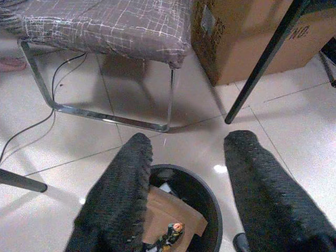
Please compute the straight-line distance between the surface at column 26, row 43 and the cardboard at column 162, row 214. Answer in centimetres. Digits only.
57
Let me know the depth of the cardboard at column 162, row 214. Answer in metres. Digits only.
0.58
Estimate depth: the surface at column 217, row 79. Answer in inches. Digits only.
35
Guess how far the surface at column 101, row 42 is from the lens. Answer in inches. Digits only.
19
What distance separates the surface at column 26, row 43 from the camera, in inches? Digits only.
21
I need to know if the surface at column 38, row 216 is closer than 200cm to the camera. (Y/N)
Y
